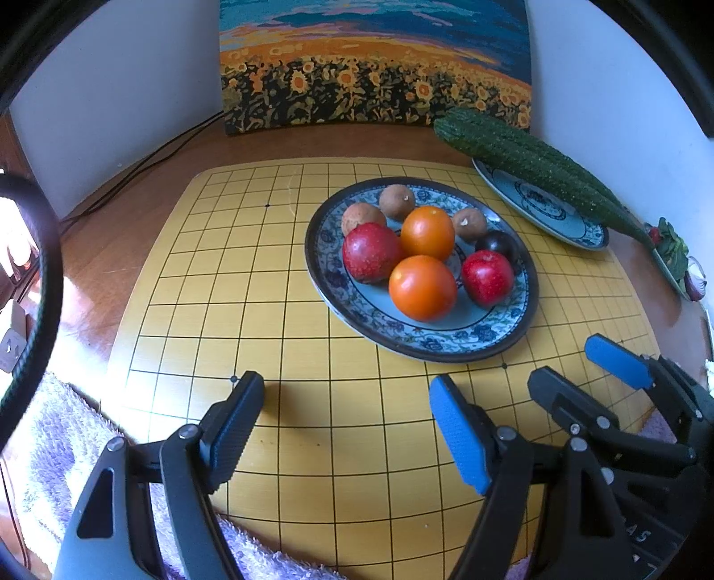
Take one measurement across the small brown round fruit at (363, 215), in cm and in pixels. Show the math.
True size ~ 2.4 cm
Edges: (341, 221), (381, 211)
Size in the image = sqrt((381 - 341)**2 + (221 - 211)**2) = 41 px
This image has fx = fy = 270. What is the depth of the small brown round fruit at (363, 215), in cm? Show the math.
Depth = focal length * true size / size in the image = 270 * 2.4 / 41 = 15.8 cm
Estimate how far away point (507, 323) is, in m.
0.13
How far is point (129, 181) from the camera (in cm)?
25.1
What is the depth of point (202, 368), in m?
0.12
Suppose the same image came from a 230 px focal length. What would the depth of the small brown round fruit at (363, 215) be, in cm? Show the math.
Depth = focal length * true size / size in the image = 230 * 2.4 / 41 = 13.5 cm
